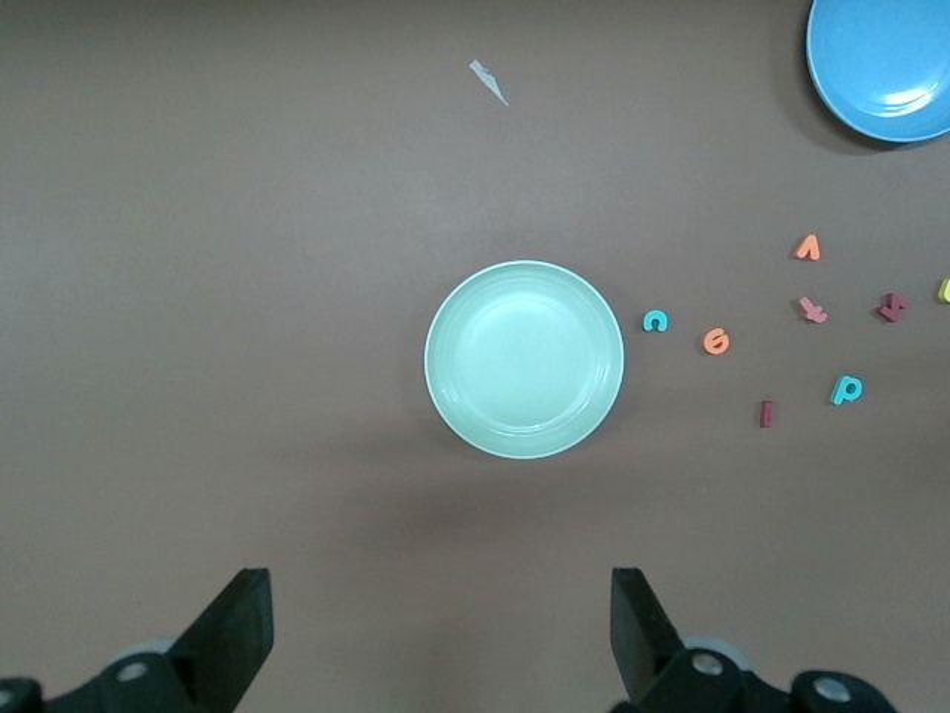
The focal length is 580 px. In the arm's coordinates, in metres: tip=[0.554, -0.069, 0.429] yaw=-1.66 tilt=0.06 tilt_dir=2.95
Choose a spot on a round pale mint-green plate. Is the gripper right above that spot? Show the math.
Round pale mint-green plate: pixel (526, 342)
Going straight down, the gripper lands at: (472, 362)
Gap right in the image ≈ 0.056 m
Gap up in the image ≈ 0.019 m
Image right, in the arm's axes = (cos(yaw), sin(yaw)) = (cos(-1.66), sin(-1.66)) = (-0.089, -0.996)
Image up, in the arm's axes = (-sin(yaw), cos(yaw)) = (0.996, -0.089)
Move = gap right × image right + gap up × image up = 0.056 × (-0.089, -0.996) + 0.019 × (0.996, -0.089) = (0.014, -0.057) m
Goal = tip + move = (0.554, -0.069) + (0.014, -0.057) = (0.568, -0.126) m
Length of the move = √(0.014² + (-0.057)²) = 0.059 m
Lined up (within 0.02 m)? 0.059 ≥ 0.02, so no
